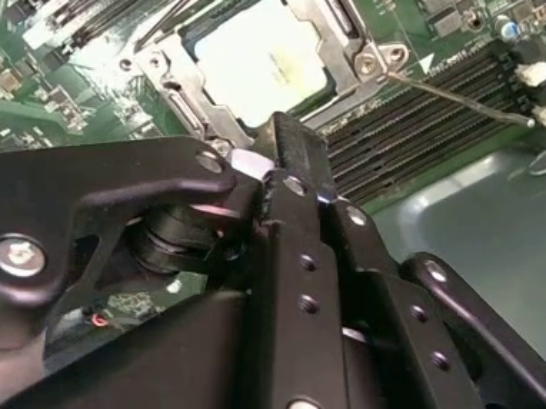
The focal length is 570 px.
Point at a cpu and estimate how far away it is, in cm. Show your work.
Location: (266, 52)
Edge pixels: (208, 94), (314, 33)
Size in the image = √((314 - 208)² + (94 - 33)²) = 122 px
Real size ≈ 4.9 cm
Depth = focal length · real size / size in the image = 570 · 4.9 / 122 = 22.9 cm
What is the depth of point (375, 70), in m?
0.228
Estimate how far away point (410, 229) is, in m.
0.252
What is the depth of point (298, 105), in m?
0.235
